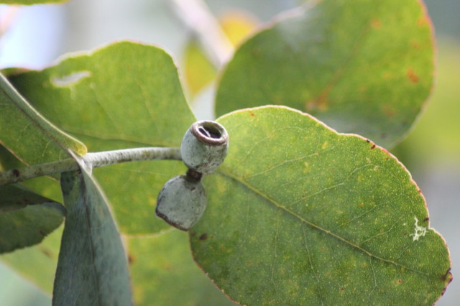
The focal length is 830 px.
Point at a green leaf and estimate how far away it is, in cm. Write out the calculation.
Pixel: (118, 118)
Endpoints: (84, 54), (167, 227)
Span in pixels = √((167 - 84)² + (227 - 54)²) = 192 px
Real span ≈ 3.6 cm
Depth = focal length · real span / span in pixels = 830 · 3.6 / 192 = 15.6 cm
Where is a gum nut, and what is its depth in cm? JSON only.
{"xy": [181, 202], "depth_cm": 13.8}
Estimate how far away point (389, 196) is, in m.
0.138
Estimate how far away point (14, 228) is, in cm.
14.7
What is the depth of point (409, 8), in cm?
18.1
